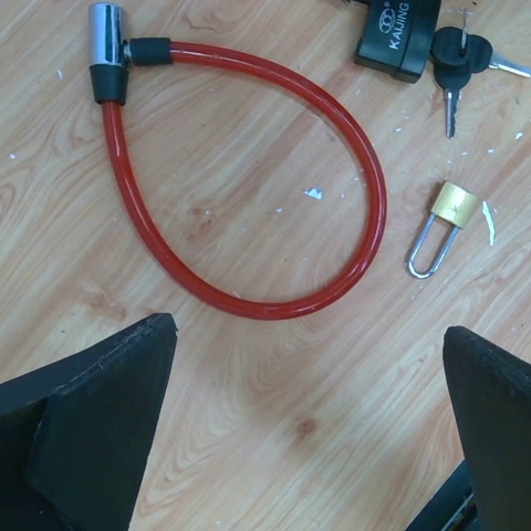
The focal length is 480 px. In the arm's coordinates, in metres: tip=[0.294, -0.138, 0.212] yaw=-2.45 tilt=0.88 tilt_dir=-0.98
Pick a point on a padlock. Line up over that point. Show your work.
Padlock: pixel (455, 205)
Where the gripper would land: (278, 295)
Gap right in the picture ≈ 0.126 m
Gap up in the picture ≈ 0.068 m
Picture right, in the arm's axes = (cos(yaw), sin(yaw)) = (cos(-2.45), sin(-2.45)) = (-0.770, -0.638)
Picture up, in the arm's axes = (-sin(yaw), cos(yaw)) = (0.638, -0.770)
Move = gap right × picture right + gap up × picture up = 0.126 × (-0.770, -0.638) + 0.068 × (0.638, -0.770) = (-0.054, -0.133) m
Goal = tip + move = (0.294, -0.138) + (-0.054, -0.133) = (0.240, -0.271) m
Length of the move = √((-0.054)² + (-0.133)²) = 0.144 m
Already lined up (within 0.02 m)? 0.144 ≥ 0.02, so no
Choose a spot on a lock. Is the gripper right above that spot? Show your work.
Lock: pixel (393, 49)
Where the gripper would land: (278, 295)
Gap right in the picture ≈ 0.074 m
Gap up in the picture ≈ 0.171 m
Picture right, in the arm's axes = (cos(yaw), sin(yaw)) = (cos(-2.45), sin(-2.45)) = (-0.770, -0.638)
Picture up, in the arm's axes = (-sin(yaw), cos(yaw)) = (0.638, -0.770)
Move = gap right × picture right + gap up × picture up = 0.074 × (-0.770, -0.638) + 0.171 × (0.638, -0.770) = (0.052, -0.179) m
Goal = tip + move = (0.294, -0.138) + (0.052, -0.179) = (0.346, -0.317) m
Length of the move = √(0.052² + (-0.179)²) = 0.186 m
Lined up (within 0.02 m)? 0.186 ≥ 0.02, so no
